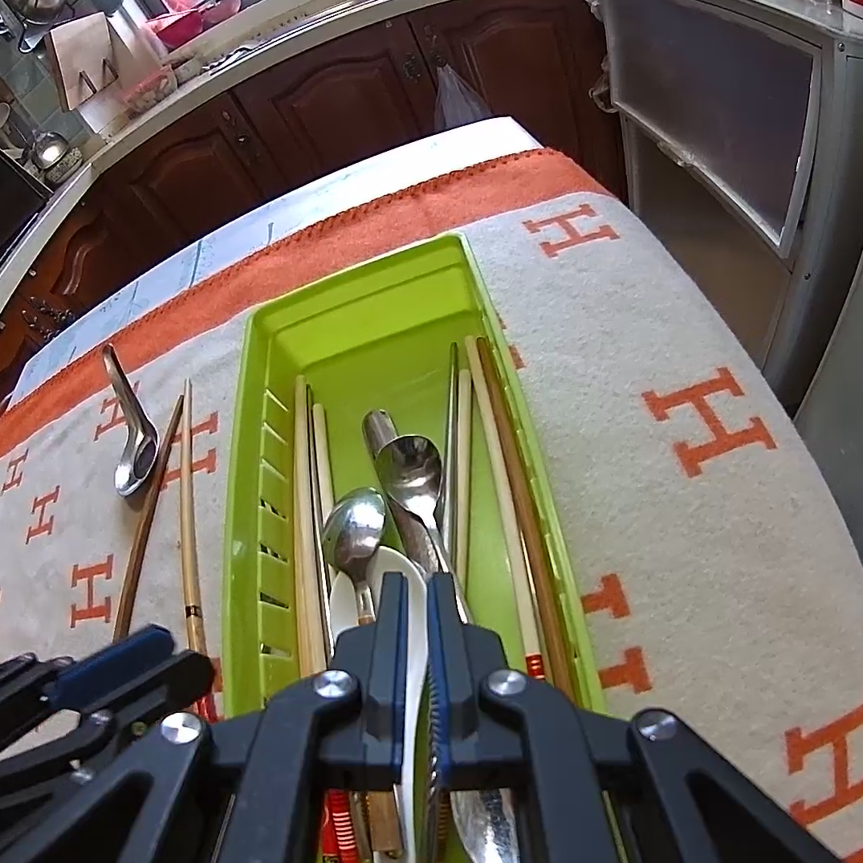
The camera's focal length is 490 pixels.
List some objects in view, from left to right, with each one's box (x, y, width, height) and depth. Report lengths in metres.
1. metal spoon: [101, 344, 58, 154]; 0.288 m
2. wooden chopstick: [179, 379, 39, 344]; 0.188 m
3. metal spoon: [321, 487, 66, 137]; 0.189 m
4. clear plastic bag: [435, 65, 59, 67]; 0.775 m
5. wooden chopstick: [466, 337, 79, 342]; 0.175 m
6. wooden chopstick: [474, 338, 104, 364]; 0.155 m

